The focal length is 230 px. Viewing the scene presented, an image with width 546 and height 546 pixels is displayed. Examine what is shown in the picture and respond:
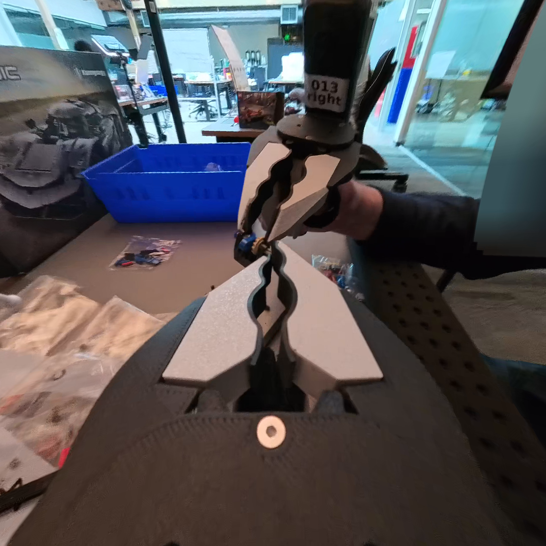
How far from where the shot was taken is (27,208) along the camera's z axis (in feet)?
1.154

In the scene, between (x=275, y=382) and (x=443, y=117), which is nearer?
(x=275, y=382)

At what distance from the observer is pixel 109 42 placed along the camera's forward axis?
86.46 inches

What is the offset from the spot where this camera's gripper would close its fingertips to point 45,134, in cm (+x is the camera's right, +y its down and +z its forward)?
(-36.6, -20.7, 21.7)

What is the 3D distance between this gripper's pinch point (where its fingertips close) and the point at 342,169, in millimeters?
91

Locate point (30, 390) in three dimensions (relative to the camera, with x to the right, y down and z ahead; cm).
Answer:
(-21.1, 10.2, 19.9)

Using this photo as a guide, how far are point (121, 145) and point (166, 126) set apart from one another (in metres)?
3.847

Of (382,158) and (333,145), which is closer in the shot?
(333,145)

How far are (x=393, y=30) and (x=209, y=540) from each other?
234.77 inches

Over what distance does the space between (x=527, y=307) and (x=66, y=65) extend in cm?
197.4

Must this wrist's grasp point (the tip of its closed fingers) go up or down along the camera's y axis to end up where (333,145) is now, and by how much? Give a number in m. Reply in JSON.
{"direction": "up", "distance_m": 0.093}

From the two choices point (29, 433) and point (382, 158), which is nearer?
point (29, 433)

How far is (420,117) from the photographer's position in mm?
3461

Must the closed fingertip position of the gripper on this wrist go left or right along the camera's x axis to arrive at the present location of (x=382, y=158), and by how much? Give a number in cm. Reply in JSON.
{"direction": "right", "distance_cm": 23.2}

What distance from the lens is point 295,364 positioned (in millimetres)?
69

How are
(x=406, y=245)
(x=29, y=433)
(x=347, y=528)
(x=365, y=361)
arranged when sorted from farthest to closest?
1. (x=406, y=245)
2. (x=29, y=433)
3. (x=365, y=361)
4. (x=347, y=528)

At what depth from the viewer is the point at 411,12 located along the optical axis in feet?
11.174

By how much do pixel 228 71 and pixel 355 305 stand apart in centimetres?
593.2

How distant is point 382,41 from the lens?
403.9 centimetres

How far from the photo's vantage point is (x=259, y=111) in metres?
1.413

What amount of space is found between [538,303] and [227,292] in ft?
6.102

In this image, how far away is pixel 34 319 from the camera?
26.4 cm

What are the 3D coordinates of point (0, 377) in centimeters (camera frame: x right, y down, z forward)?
(-25.6, 9.8, 21.5)

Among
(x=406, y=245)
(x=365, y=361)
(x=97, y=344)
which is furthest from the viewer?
(x=406, y=245)

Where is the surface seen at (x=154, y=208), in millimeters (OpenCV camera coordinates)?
(-229, -125, 442)

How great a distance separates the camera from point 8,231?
1.086ft

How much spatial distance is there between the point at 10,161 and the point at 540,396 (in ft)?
2.569
